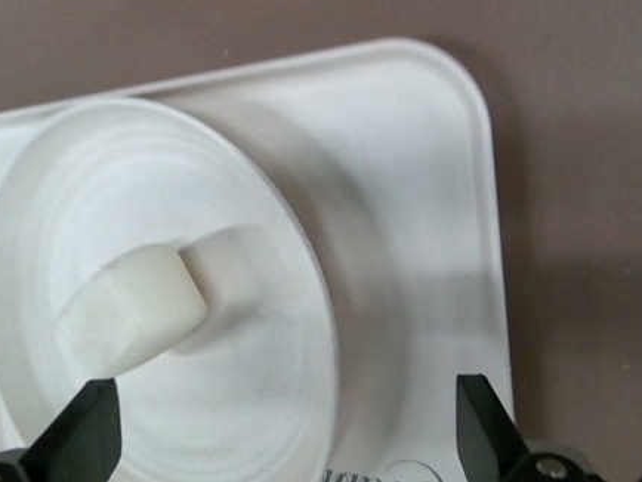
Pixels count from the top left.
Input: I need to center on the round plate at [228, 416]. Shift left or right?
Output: left
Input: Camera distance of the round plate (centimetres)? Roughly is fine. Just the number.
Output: 24
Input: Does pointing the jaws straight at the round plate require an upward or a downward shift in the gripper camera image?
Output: down
